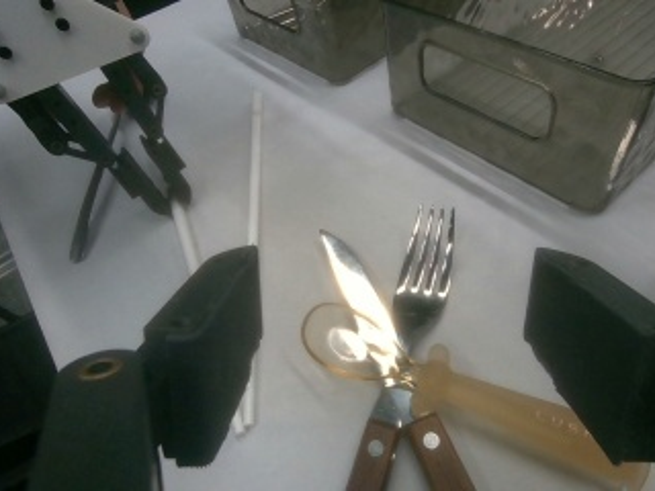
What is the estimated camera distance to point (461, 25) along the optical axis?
0.210m

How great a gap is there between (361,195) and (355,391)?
0.381 feet

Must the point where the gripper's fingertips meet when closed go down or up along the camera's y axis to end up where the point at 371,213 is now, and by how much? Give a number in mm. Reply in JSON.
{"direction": "up", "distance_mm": 24}

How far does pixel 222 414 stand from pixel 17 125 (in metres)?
0.400

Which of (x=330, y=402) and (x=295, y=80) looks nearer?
(x=330, y=402)

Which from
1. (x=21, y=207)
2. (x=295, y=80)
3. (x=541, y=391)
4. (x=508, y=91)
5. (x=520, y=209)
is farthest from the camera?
(x=295, y=80)

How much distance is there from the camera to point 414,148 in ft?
0.903

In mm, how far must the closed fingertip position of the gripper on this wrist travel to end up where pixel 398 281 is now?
107

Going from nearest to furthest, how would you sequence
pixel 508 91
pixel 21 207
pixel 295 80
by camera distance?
pixel 508 91 < pixel 21 207 < pixel 295 80

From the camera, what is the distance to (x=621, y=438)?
69mm

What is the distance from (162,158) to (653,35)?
345 millimetres

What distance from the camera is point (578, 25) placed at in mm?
325

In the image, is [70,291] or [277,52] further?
[277,52]

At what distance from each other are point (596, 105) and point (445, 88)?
0.127 meters

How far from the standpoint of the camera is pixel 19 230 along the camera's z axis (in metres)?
0.295

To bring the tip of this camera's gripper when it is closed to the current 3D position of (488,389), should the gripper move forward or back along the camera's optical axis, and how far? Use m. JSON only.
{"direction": "forward", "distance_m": 0.049}

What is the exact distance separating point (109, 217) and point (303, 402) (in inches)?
7.12

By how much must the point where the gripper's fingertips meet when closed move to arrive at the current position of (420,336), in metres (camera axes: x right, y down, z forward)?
(0.026, 0.034, 0.083)

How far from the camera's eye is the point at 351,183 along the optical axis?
266mm

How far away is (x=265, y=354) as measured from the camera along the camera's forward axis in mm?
205

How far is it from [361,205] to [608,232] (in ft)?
0.419

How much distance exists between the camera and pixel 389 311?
0.205m

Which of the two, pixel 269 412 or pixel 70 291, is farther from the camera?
pixel 70 291

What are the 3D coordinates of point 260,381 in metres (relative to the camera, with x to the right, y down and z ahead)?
(-0.029, 0.060, 0.197)

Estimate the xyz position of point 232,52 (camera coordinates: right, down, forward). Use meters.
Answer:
(-0.083, -0.171, 0.397)

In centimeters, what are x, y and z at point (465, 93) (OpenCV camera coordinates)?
(9.2, -10.2, 29.1)

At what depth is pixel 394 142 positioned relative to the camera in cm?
28.3
